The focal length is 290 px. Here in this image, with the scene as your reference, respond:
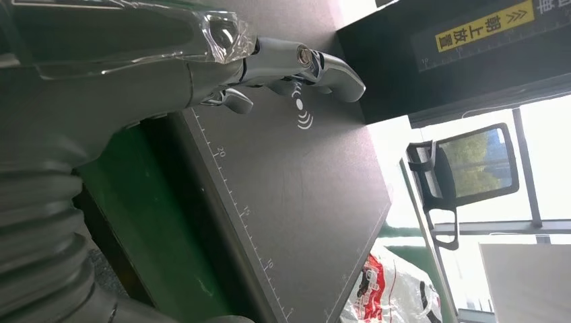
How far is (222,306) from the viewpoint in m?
0.256

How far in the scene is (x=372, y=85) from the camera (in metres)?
0.453
